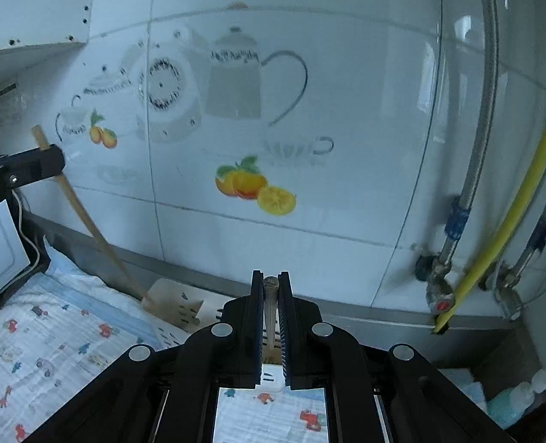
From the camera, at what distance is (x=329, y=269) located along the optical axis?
338mm

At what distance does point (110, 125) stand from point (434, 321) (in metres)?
0.56

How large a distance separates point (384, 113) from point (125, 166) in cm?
34.1

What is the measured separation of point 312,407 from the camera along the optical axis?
12.35 inches

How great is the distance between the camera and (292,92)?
9.62 inches

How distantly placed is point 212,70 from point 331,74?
12.7cm

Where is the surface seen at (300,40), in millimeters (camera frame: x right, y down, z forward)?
(28, -179, 215)

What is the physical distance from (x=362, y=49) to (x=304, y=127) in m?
0.10

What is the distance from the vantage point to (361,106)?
235mm

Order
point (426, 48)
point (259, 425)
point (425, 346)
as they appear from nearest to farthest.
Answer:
point (426, 48) → point (259, 425) → point (425, 346)

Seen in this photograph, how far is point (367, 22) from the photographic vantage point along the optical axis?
190 mm

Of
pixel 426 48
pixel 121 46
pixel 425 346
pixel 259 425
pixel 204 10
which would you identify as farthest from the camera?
pixel 425 346

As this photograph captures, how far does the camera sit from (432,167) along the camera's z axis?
0.24 m

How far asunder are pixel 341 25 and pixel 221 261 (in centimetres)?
33.5

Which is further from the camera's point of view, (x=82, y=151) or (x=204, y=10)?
(x=82, y=151)

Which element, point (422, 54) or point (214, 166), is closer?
point (422, 54)

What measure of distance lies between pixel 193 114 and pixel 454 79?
292 mm

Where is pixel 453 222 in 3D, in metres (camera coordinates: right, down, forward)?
(0.193, 0.003, 0.235)

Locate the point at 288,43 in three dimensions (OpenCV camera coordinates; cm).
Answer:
(1.6, -17.7, 22.0)

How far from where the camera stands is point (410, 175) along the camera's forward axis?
0.841 feet

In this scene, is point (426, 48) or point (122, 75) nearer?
point (426, 48)

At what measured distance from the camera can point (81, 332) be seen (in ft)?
1.18

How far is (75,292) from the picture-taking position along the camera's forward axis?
43.0 cm
